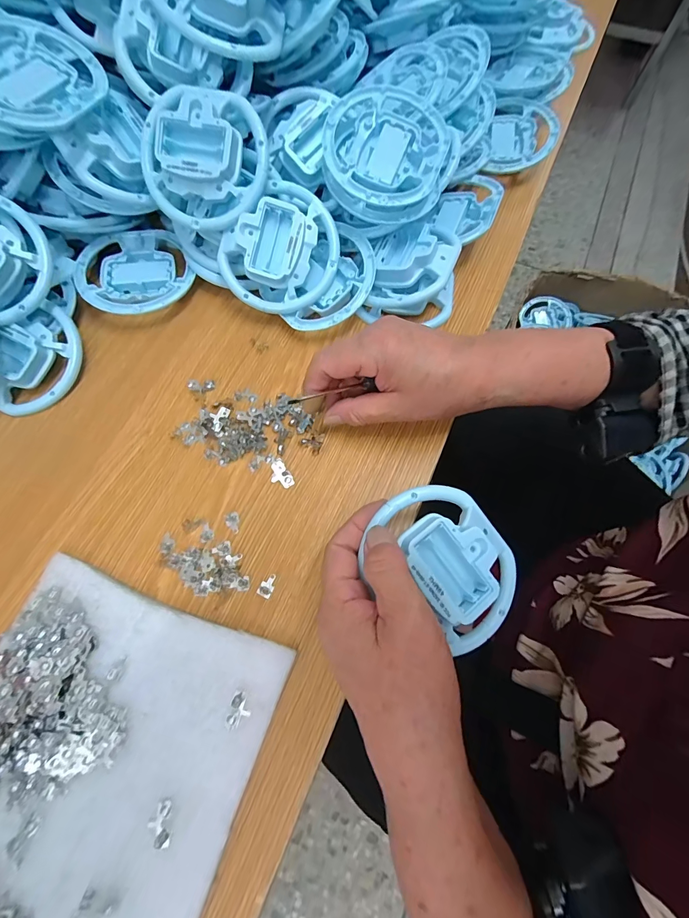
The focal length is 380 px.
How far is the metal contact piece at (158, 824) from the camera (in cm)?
21.5
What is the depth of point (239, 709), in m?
0.231
